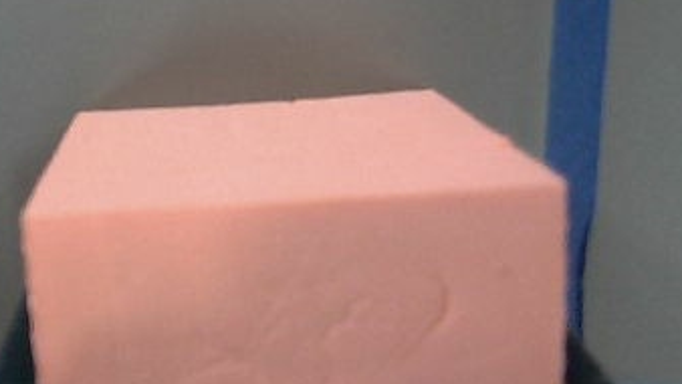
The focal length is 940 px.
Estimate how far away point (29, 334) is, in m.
0.134
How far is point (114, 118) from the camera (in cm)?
15.7
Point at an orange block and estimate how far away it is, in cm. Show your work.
Position in the image: (297, 302)
Endpoints: (33, 338), (561, 338)
Apparent span = 561 - 33 = 528 px
Physical span ≈ 5.9 cm
Depth = focal length × physical span / apparent span = 940 × 5.9 / 528 = 10.5 cm
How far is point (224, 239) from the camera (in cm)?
10.4
